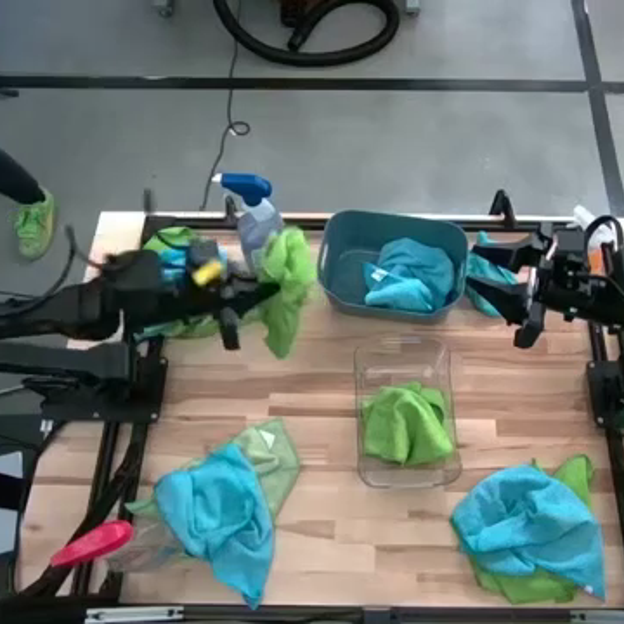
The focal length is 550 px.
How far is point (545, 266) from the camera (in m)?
0.703
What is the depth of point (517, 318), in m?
0.673
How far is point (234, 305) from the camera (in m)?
0.760
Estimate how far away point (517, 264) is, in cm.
73.3
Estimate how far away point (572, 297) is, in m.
0.673
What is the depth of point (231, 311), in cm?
72.4
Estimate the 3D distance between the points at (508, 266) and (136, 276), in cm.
47.4
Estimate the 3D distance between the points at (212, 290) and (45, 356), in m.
0.318
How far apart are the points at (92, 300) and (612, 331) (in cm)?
68.2
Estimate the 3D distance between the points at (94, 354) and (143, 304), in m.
0.274
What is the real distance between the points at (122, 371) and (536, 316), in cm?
66.2
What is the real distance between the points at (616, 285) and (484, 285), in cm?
14.9
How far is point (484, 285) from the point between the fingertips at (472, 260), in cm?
4.2
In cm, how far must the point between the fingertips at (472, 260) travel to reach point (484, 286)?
4.3
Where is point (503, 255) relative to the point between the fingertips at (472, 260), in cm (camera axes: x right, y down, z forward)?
4.4, -0.8, 1.8
